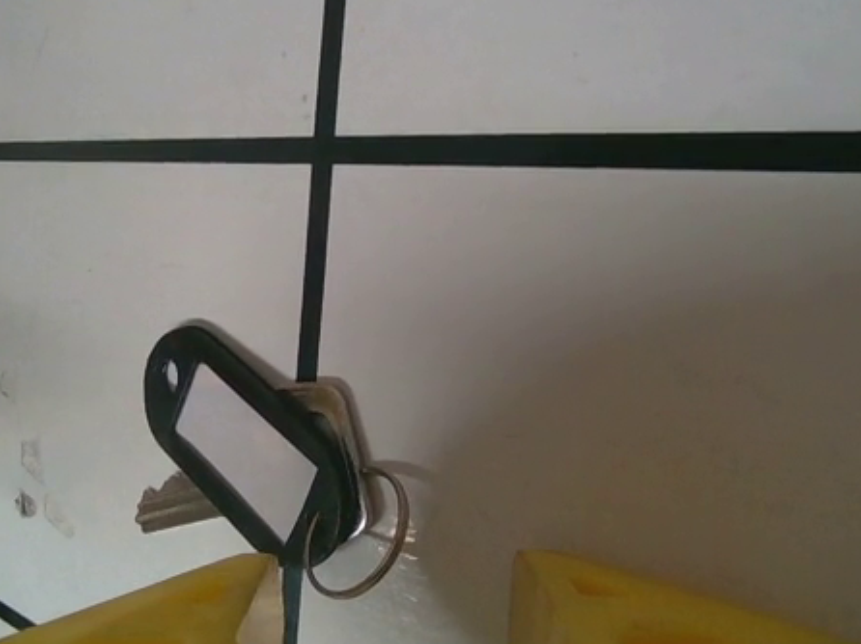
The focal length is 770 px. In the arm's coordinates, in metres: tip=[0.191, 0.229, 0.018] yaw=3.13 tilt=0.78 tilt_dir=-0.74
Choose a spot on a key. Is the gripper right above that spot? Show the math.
Key: pixel (246, 457)
Going straight down, the gripper lands at: (437, 572)
Offset right in the picture: about -0.033 m
Offset up in the picture: about 0.013 m
Picture right, in the arm's axes = (cos(yaw), sin(yaw)) = (cos(3.13), sin(3.13)) = (-1.000, 0.012)
Picture up, in the arm's axes = (-sin(yaw), cos(yaw)) = (-0.012, -1.000)
Move = offset right * picture right + offset up * picture up = -0.033 * (-1.000, 0.012) + 0.013 * (-0.012, -1.000) = (0.033, -0.013) m
Goal = tip + move = (0.191, 0.229) + (0.033, -0.013) = (0.224, 0.216) m
Distance to move = sqrt(0.033^2 + (-0.013)^2) = 0.035 m
Lined up (within 0.02 m)? 0.035 >= 0.02, so no
